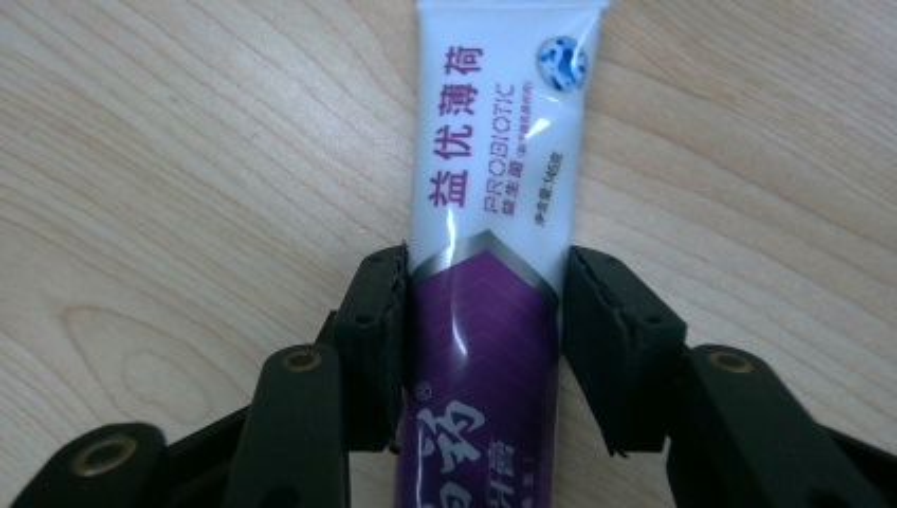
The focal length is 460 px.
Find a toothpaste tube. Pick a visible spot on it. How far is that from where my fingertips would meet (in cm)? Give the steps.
Where the fingertips would meet: at (484, 280), depth ~ 11.2 cm
Toothpaste tube: at (506, 49), depth ~ 8.8 cm
Ahead = object depth - fingertip depth = 8.8 - 11.2 = -2.4 cm
Right of the fingertips ~ 0.2 cm
Down from the fingertips ~ -4.6 cm
Straight-line distance = sqrt(ahead**2 + right**2 + down**2) = sqrt((-2.4)**2 + 0.2**2 + (-4.6)**2) = 5.2 cm
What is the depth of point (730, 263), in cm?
11.2
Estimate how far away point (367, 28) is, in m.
0.120
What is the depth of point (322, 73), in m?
0.119
